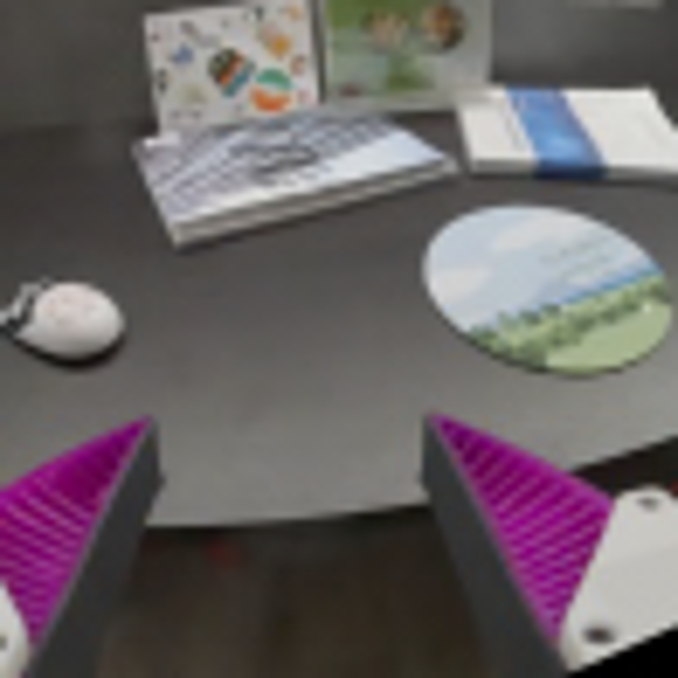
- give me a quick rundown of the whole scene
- A gripper with two magenta ribbed fingers is open in front of a dark grey table with a curved edge. On the table are a small white rounded object at left, a flat round piece with a landscape picture at right, and stacks of printed material behind them. Two illustrated cards or booklets stand upright at the back.
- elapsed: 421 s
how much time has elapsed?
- 421 s
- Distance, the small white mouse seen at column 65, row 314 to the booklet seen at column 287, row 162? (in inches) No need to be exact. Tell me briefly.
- ~12 in
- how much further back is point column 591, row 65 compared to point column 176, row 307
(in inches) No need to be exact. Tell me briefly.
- 14 in.
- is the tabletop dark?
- Yes, dark grey.
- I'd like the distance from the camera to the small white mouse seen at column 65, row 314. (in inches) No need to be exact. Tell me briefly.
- Approximately 16 in.
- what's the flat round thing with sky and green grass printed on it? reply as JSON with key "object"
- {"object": "round mat or card with a landscape print"}
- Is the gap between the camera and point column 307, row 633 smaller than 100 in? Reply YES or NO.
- YES
